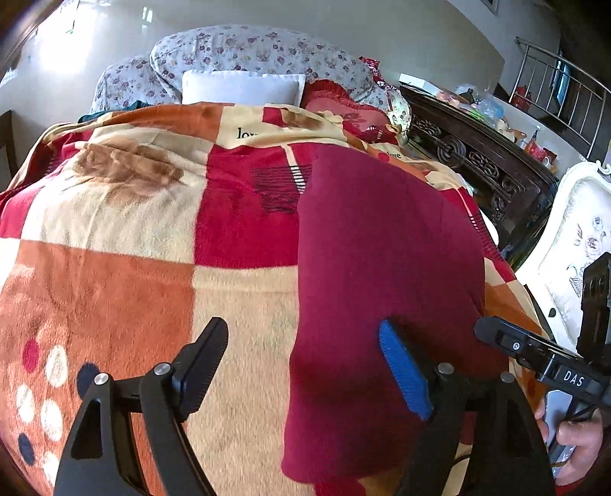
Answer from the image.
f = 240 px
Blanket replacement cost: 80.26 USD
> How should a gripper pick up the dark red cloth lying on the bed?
Pinch a fold gently and lift
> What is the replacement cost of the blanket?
80.26 USD
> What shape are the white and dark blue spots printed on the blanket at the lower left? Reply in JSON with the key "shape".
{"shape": "oval"}
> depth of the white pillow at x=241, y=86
~56.3 centimeters
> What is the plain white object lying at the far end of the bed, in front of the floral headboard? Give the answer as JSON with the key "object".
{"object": "pillow"}
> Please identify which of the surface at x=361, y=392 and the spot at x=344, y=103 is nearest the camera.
The surface at x=361, y=392
